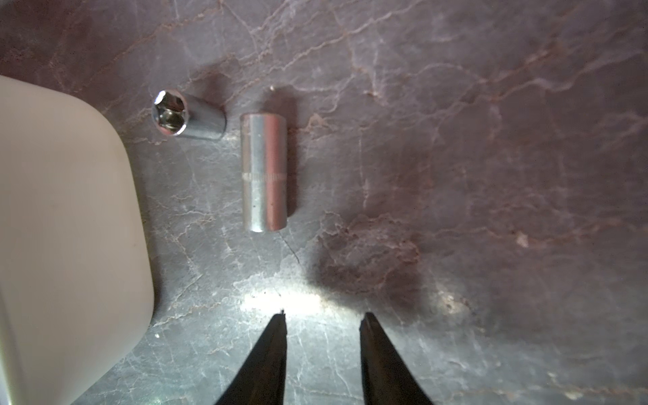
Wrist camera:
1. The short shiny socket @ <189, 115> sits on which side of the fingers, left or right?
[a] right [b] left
b
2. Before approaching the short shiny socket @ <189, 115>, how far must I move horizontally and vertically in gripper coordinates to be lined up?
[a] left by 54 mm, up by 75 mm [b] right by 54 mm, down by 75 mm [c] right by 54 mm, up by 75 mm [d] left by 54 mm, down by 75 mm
a
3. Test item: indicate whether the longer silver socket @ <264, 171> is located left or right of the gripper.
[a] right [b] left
b
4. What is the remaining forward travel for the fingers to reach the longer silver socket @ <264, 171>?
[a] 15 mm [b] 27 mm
b
